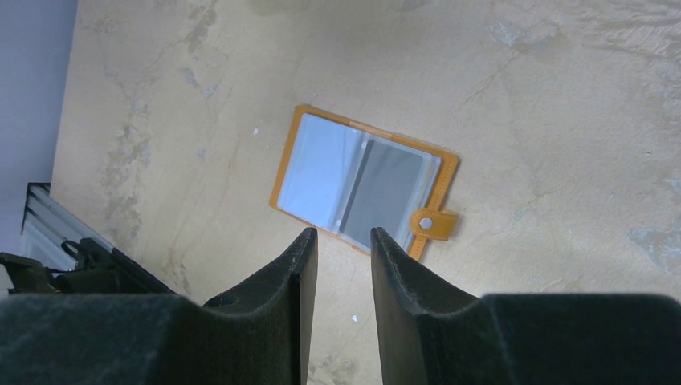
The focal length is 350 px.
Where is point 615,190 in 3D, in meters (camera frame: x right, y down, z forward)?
(0.174, -0.005, 0.223)

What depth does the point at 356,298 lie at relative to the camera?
314 millimetres

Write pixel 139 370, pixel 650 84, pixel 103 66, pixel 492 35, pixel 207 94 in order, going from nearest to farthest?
pixel 139 370 → pixel 650 84 → pixel 492 35 → pixel 207 94 → pixel 103 66

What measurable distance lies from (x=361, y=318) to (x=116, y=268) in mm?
367

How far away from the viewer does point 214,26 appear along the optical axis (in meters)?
0.389

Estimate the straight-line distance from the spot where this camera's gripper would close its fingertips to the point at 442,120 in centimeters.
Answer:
16.5

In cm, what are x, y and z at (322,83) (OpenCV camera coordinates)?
(-2.3, -10.8, 32.5)

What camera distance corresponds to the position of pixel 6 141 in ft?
1.804

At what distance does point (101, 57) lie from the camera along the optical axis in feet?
1.633

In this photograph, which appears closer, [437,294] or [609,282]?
[437,294]

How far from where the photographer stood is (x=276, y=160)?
0.353 m

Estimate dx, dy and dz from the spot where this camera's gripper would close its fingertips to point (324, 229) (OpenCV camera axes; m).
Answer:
(-0.020, 0.014, 0.175)

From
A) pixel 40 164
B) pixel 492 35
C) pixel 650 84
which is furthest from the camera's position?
pixel 40 164

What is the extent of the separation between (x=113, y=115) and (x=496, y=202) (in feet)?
1.676

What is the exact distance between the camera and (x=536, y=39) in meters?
0.242

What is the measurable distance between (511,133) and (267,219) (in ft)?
0.782

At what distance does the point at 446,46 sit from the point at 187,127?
30.6 centimetres

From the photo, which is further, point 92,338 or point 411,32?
point 411,32

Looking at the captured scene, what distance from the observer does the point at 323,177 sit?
1.038ft

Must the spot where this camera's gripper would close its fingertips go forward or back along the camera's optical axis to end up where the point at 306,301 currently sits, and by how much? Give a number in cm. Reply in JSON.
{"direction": "back", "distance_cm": 4.6}

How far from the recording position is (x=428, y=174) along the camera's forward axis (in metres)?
0.269

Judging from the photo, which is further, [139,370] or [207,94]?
[207,94]

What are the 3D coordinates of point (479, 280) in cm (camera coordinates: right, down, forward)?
(10.1, 6.2, 26.4)

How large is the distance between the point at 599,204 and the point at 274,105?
28.8 centimetres

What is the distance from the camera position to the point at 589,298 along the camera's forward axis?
1.33 inches

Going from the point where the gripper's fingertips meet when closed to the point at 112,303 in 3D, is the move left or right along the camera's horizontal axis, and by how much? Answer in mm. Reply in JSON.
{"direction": "left", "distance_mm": 21}

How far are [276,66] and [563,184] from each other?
0.275 m
